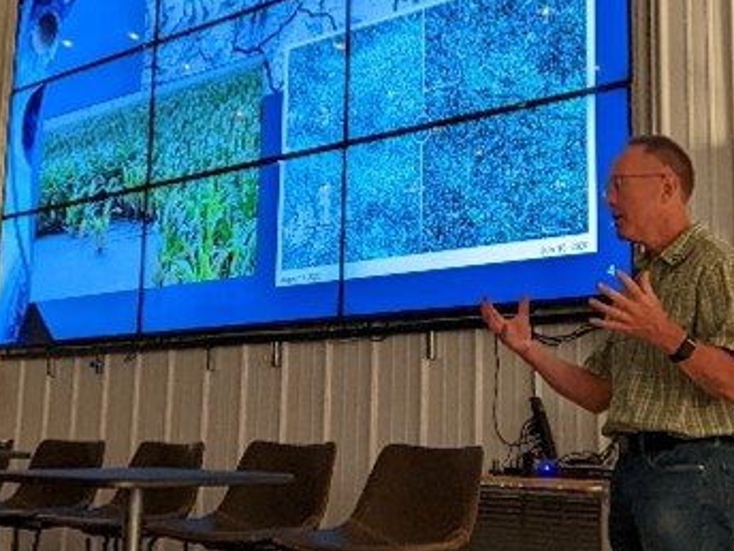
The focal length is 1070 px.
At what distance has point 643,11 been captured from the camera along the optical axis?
437 centimetres

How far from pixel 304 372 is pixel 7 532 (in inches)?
108

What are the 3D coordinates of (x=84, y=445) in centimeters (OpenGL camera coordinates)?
(-130, -78, -496)

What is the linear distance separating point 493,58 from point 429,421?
1616 millimetres

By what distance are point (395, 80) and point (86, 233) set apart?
2420mm

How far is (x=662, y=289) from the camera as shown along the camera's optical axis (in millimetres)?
2372

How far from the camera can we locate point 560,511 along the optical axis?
3779mm

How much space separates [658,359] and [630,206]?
0.35 m

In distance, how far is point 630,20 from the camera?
4.28 m

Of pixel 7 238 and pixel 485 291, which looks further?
pixel 7 238

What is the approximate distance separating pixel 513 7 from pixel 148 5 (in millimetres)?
2597

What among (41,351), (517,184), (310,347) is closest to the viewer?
(517,184)

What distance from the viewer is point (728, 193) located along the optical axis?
4.02 m

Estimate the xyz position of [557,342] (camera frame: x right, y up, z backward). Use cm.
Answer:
(78, -28, -437)

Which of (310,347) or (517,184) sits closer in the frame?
(517,184)

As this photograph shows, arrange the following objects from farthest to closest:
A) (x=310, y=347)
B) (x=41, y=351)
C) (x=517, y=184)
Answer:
(x=41, y=351) → (x=310, y=347) → (x=517, y=184)

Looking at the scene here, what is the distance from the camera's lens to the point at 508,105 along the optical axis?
4568 millimetres

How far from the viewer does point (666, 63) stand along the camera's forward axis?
13.9 feet

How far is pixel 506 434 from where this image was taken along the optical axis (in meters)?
4.46

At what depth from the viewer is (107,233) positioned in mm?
6297

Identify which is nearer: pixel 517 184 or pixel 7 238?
pixel 517 184

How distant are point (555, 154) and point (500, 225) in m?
0.38

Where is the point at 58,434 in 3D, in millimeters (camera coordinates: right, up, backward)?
(-1875, -970, -6543)
